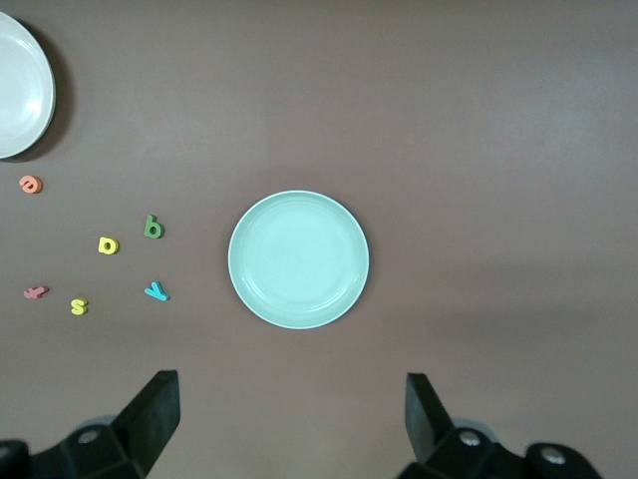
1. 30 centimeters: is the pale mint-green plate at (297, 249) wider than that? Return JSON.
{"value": false}
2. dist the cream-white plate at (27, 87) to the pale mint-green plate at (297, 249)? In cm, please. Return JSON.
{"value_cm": 44.2}
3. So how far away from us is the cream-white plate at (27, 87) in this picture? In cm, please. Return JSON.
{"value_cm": 53.6}
